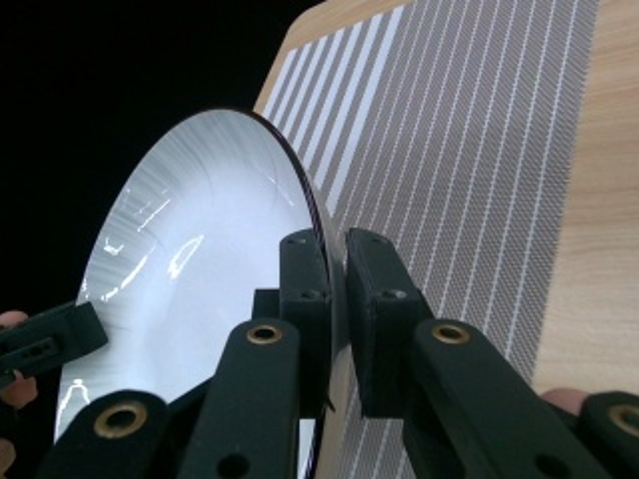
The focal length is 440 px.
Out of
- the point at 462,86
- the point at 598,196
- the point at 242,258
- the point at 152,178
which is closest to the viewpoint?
the point at 242,258

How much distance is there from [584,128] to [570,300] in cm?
9.5

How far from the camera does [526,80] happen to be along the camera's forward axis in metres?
0.271

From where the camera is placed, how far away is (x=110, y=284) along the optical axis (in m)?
0.208

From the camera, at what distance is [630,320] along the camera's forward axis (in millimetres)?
186

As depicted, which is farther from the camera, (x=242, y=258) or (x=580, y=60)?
(x=580, y=60)

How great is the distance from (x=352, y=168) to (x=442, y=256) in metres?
0.113

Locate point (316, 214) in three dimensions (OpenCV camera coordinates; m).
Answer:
(-0.001, -0.006, 0.102)

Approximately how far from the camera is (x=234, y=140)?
0.531ft

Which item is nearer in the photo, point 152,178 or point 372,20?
point 152,178

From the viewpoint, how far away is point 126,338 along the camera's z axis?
20.6cm

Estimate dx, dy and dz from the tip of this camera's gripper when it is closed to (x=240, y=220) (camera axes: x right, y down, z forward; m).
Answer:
(-0.034, -0.014, 0.056)

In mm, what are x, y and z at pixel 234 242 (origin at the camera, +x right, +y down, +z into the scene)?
(-34, 1, 172)

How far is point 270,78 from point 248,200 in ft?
1.195

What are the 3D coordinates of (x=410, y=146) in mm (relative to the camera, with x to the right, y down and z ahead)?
(63, -65, 306)

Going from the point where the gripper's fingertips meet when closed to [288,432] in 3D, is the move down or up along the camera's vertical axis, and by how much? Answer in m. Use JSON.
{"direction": "down", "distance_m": 0.016}

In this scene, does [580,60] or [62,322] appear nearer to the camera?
[62,322]

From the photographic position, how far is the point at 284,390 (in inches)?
2.27

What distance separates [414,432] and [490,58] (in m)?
0.287

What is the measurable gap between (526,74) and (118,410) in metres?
0.293

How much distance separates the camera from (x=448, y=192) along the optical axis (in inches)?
10.63

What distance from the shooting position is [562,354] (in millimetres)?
196

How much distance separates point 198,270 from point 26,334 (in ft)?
0.294

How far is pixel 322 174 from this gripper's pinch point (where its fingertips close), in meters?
0.250

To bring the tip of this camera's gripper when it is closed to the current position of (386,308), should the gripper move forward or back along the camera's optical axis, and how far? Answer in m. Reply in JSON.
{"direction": "back", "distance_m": 0.037}

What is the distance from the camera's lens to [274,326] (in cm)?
7.1

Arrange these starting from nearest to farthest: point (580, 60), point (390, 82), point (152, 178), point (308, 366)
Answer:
point (308, 366)
point (152, 178)
point (580, 60)
point (390, 82)
